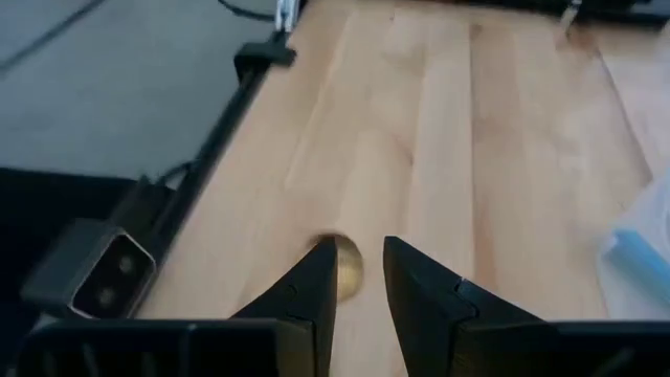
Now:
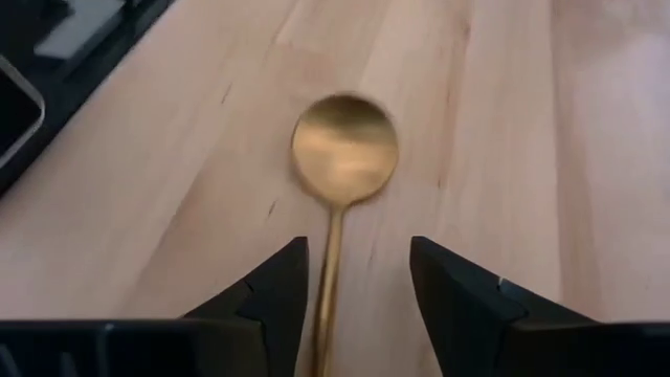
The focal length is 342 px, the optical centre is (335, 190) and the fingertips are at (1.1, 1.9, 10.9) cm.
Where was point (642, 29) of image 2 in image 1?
[527, 129]
